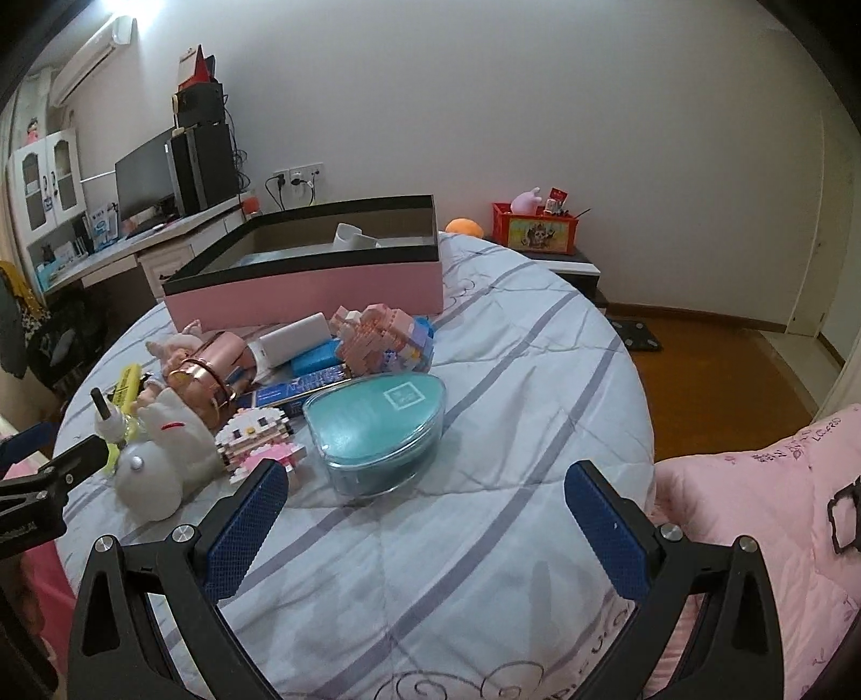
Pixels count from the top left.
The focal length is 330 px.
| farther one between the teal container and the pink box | The pink box |
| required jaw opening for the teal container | 6 centimetres |
